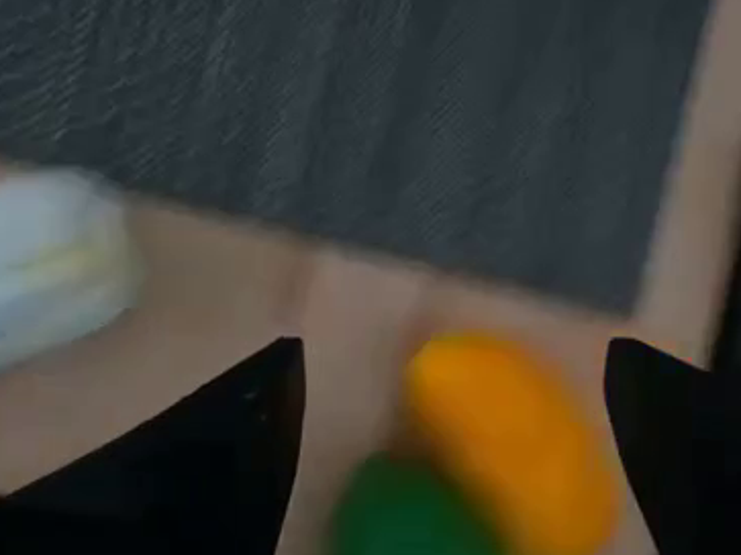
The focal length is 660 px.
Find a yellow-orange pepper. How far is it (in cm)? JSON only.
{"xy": [509, 433], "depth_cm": 24.5}
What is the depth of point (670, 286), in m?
0.315
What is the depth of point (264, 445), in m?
0.082
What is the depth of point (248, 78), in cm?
24.7
